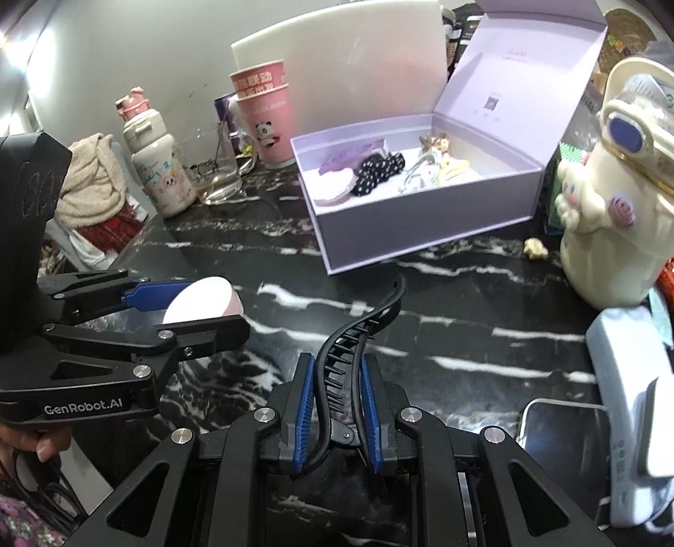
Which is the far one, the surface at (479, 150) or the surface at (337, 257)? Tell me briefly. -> I'd go with the surface at (479, 150).
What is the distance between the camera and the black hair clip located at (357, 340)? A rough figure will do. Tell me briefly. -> That's 13 cm.
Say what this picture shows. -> A black gripper holds a dark hair clip over a marbled tabletop, with an open box of small accessories, cups and a bottle behind it.
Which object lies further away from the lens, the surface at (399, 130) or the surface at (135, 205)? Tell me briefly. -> The surface at (135, 205), by depth.
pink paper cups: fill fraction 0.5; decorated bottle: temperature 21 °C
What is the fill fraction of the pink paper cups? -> The fill fraction of the pink paper cups is 0.5.
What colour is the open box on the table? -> The open box is light purple.
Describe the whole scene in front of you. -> Your gripper is holding a black hair clip above a dark, white-veined tabletop, and a second gripper on the left holds a small pale object. Further back are an open box with hair accessories in it, pink paper cups, a glass and a decorated bottle. On the right are a cream-coloured container with raised decorations, a white power strip and a phone-like object with a dark screen.
